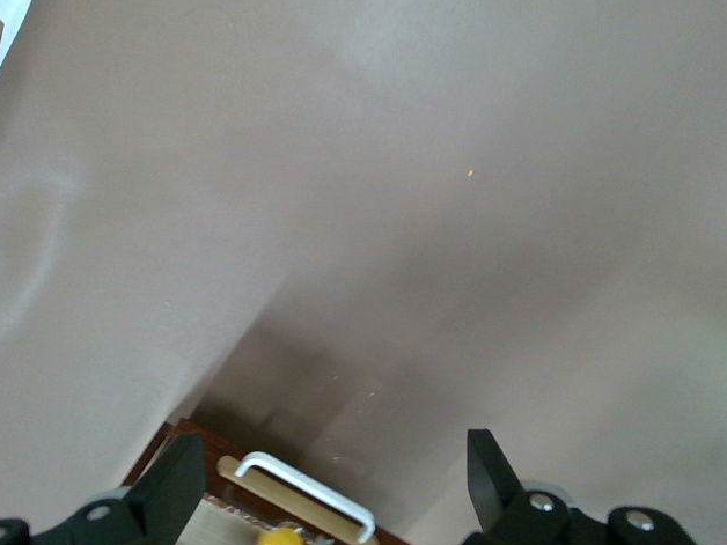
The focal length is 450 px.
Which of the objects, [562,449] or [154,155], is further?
[562,449]

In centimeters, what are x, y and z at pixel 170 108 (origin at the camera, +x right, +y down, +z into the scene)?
(-21.5, -18.3, 49.9)

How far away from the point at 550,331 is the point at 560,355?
0.041m

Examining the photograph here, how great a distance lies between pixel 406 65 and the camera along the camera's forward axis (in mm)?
481

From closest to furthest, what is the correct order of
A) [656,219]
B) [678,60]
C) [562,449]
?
[678,60] < [656,219] < [562,449]

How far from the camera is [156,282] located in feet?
1.858

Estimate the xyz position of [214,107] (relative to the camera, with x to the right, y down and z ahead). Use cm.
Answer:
(-16.5, -18.4, 49.8)

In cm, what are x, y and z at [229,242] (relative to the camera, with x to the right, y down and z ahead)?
(-16.3, -3.7, 54.8)

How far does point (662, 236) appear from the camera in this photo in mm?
537

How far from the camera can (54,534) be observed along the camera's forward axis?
4.24 inches

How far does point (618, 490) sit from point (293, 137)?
689 mm

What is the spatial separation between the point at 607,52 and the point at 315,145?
0.329 metres

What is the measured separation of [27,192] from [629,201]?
0.714 meters

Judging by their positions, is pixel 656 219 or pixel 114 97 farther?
pixel 656 219

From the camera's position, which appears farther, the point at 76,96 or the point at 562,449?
the point at 562,449

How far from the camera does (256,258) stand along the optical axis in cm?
55.5

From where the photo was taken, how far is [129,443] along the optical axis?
649 millimetres

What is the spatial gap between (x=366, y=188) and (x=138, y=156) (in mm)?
266

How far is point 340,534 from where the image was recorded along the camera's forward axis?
484 millimetres

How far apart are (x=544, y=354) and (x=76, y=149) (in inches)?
24.74

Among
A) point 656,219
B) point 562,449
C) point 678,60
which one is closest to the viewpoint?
point 678,60

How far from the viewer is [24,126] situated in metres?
0.505

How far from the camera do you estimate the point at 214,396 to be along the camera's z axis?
0.619 metres
